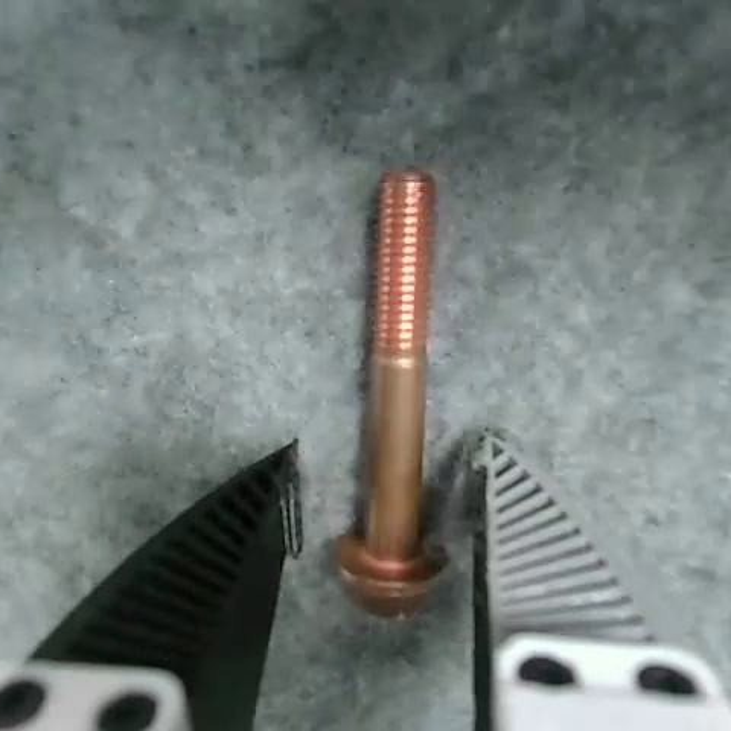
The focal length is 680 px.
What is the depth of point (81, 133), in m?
0.133
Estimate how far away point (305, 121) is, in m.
0.123
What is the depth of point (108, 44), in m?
0.127
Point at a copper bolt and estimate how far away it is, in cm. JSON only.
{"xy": [387, 564], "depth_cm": 12.8}
